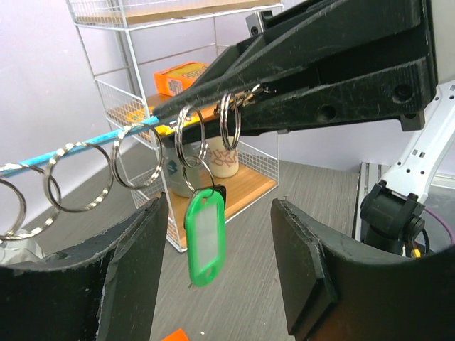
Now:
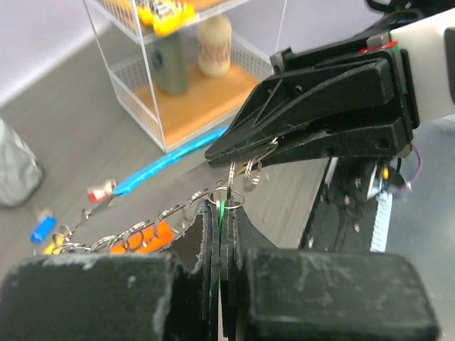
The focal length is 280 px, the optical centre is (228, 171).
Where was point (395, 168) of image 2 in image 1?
[425, 246]
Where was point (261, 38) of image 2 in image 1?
[265, 140]
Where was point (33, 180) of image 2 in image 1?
hidden
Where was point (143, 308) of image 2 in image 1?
on the gripper
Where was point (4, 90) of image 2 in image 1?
[34, 208]
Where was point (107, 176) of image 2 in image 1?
hidden
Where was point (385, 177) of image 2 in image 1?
[417, 255]
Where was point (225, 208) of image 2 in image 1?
moved
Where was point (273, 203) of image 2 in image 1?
hidden
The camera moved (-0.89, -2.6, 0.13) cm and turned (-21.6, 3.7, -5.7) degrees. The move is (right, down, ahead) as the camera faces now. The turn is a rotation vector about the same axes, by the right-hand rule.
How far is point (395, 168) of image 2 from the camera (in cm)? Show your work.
Same point in image 1: (425, 246)
Lens distortion: small
Corrected for the turn = (425, 246) rotated by (21.6, -3.7, 5.7) degrees = (390, 155)
Shift in y = 155 − 168 = -13 px
Pixels from centre = 155 − 171 = -16 px
Depth = (focal length × move down − pixels from centre × move ahead) / shift = (280 × (-2.6) − (-16) × 0.13) / (-13) = (-728 − (-2.08)) / (-13) = -725.92 / (-13) = 55.8 cm
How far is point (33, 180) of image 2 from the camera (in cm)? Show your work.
Same point in image 1: hidden, so can't triangulate
Depth ≈ 48.2 cm
